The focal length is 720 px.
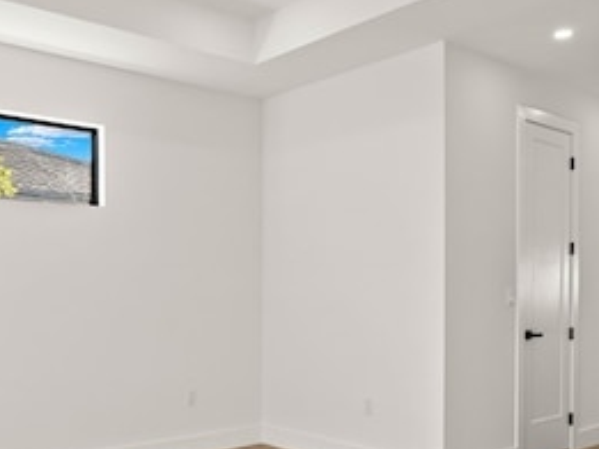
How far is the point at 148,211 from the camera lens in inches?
205

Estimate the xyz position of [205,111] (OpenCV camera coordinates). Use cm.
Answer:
(-76, -87, 567)

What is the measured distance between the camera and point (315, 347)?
5495 mm

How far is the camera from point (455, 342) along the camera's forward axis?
4791 mm

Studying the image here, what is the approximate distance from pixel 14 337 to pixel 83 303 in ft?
1.80

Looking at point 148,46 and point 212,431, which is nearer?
point 148,46

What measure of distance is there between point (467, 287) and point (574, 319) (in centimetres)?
149

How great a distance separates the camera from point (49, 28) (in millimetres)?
4253

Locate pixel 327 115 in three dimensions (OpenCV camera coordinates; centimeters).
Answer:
(17, -80, 558)

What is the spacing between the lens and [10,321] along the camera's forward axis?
14.3ft

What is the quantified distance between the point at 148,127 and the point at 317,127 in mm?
1291

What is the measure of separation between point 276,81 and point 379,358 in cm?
219

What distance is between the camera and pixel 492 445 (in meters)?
5.03

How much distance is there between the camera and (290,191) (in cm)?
581

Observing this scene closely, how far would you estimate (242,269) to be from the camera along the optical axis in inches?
229

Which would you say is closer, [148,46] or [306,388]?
[148,46]

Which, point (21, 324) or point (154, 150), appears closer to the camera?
point (21, 324)

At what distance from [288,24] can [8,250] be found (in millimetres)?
2340

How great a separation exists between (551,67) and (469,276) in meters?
1.68

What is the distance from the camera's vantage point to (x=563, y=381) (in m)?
5.78

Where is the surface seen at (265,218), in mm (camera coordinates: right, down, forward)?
(-308, -36, 5987)
